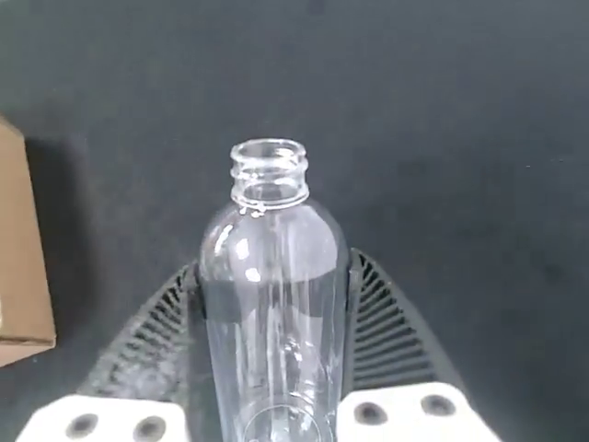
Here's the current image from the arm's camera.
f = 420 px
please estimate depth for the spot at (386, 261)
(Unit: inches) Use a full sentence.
The camera is separated from the spot at (386, 261) by 9.8 inches.
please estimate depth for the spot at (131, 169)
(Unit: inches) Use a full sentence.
The camera is separated from the spot at (131, 169) by 11.2 inches.
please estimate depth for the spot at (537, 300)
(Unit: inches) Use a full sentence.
The camera is separated from the spot at (537, 300) by 9.3 inches.
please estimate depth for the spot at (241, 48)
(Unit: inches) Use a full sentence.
The camera is separated from the spot at (241, 48) by 12.2 inches.
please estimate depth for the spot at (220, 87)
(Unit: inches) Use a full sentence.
The camera is separated from the spot at (220, 87) by 11.8 inches.
